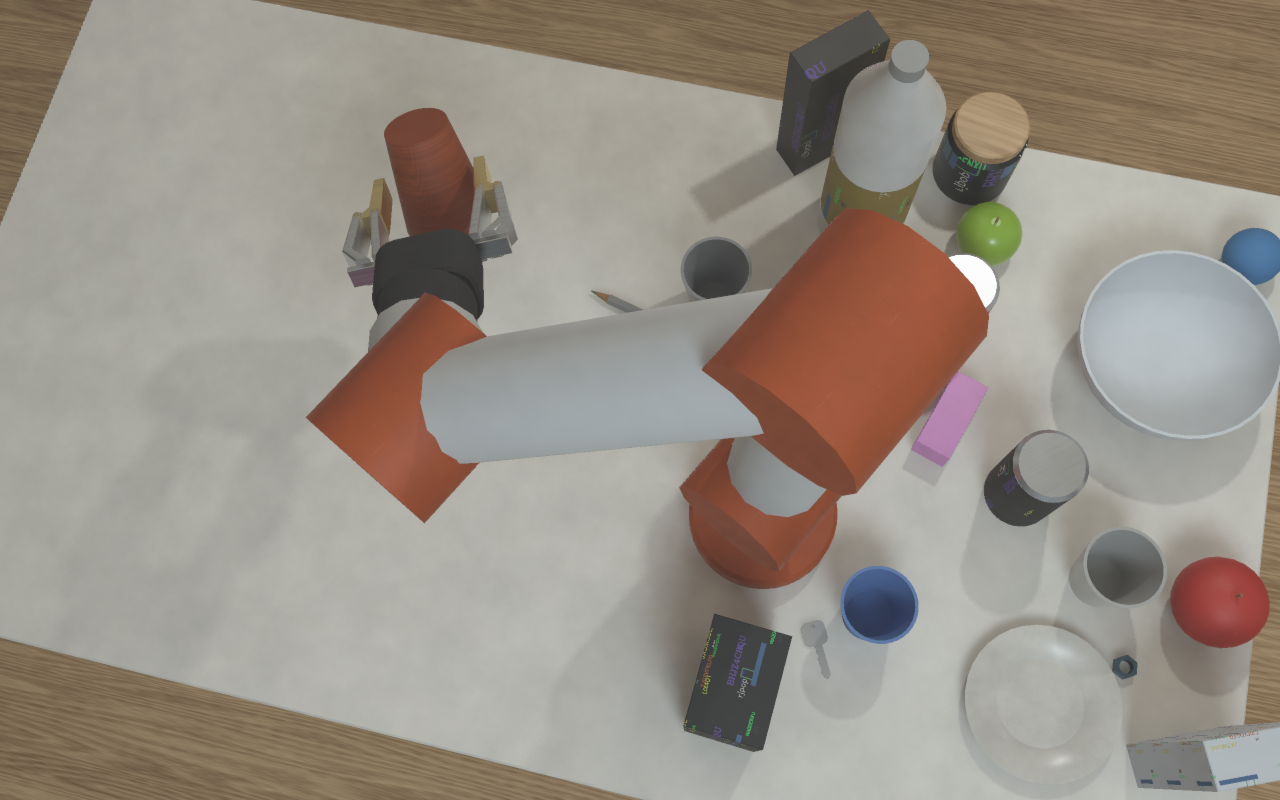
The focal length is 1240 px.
Distance, the ball near 1253,254 to the cup near 1119,570? Use feet. Roughly is fine. Write numbers in words.
one foot
How far does the cup near 1119,570 lie from the point of view of this shot? Use feet. Roughly is fine. Write numbers in words.
four feet
Order the box near 737,683 and pixel 361,562 by distance to the camera: which is closest?
the box near 737,683
Please tell me whether pixel 346,422 or the ball near 1253,254 is farther from the camera.
the ball near 1253,254
how far away is pixel 1010,102 from the camera in this shot
Use feet. Roughly is fine. Write numbers in words.
four feet
I'd like the distance from the camera to pixel 1159,158. Use feet. Roughly is fine. Write numbers in words.
seven feet
Report the depth value at pixel 548,463. Use feet. Roughly is fine. Write numbers in words.
four feet
What's the depth to pixel 1270,260? Use feet. Roughly is fine. Write numbers in words.
four feet
